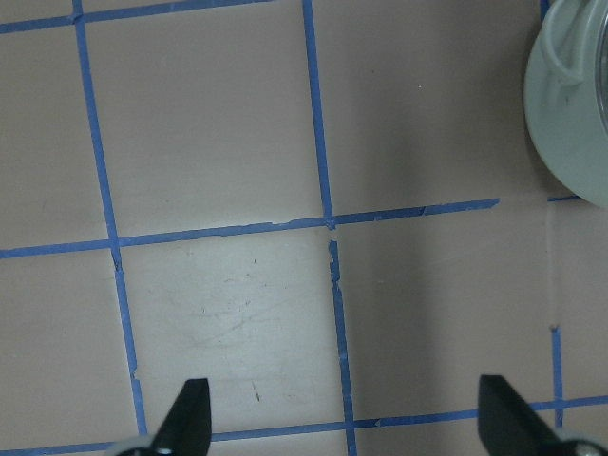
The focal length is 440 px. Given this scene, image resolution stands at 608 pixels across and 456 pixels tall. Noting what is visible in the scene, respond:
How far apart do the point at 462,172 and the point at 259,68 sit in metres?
0.243

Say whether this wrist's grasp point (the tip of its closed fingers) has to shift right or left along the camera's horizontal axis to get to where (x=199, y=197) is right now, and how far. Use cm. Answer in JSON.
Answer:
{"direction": "left", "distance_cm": 13.1}

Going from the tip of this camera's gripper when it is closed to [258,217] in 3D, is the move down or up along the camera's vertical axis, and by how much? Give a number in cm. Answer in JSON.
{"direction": "up", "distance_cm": 7.0}

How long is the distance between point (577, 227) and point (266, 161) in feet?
1.139

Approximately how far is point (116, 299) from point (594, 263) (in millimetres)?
535

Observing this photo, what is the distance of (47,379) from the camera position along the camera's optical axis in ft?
1.669

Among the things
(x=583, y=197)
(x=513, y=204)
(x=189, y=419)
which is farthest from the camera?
(x=513, y=204)

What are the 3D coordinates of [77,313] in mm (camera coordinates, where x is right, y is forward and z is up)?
(-262, 499, -99)

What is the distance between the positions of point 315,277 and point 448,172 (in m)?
0.185

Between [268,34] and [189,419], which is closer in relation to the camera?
[189,419]

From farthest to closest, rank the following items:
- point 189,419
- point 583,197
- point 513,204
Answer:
point 513,204
point 583,197
point 189,419

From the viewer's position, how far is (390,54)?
460mm

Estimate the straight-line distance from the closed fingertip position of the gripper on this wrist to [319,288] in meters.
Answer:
0.332

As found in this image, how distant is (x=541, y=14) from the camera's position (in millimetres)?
454

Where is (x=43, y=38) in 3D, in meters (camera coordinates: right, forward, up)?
(-0.280, 0.461, 0.199)

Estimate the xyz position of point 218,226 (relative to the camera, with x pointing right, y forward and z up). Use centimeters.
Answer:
(-9.9, 48.5, 0.1)

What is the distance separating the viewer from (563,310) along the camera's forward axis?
0.492 meters

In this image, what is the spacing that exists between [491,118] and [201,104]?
0.309 meters

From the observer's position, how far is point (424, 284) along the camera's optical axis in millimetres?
490

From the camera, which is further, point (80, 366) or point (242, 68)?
point (80, 366)

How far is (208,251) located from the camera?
0.488 m

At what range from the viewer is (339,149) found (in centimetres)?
47.3

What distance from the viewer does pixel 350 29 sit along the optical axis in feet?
1.502

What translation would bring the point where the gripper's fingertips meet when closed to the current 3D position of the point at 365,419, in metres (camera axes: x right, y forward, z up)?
(0.054, 0.350, -0.165)

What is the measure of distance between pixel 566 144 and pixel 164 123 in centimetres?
41.3

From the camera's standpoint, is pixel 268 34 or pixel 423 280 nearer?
pixel 268 34

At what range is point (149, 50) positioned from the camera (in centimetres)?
46.2
